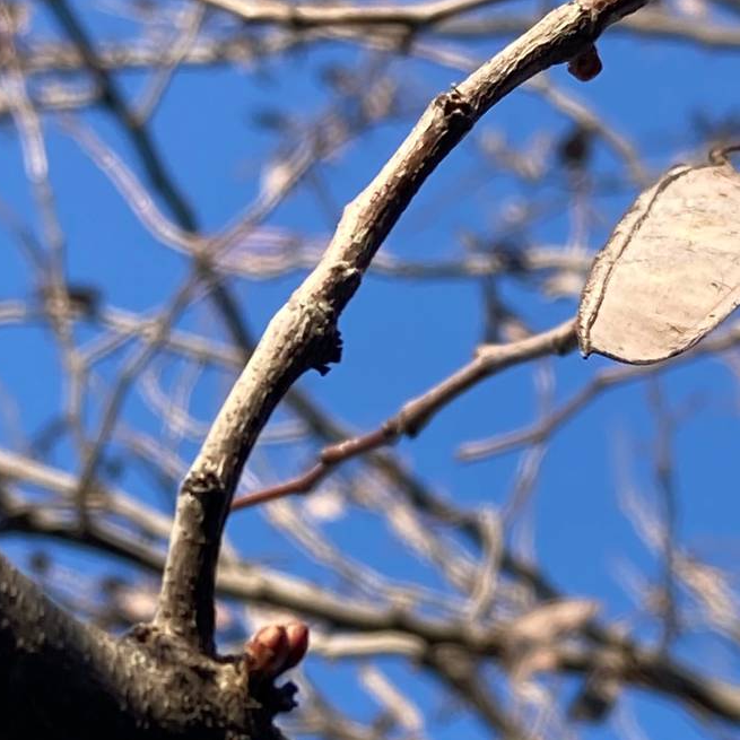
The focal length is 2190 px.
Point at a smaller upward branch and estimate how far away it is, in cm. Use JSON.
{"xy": [419, 408], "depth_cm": 23.1}
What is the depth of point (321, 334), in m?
0.185
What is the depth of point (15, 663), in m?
0.175
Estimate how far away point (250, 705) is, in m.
0.181
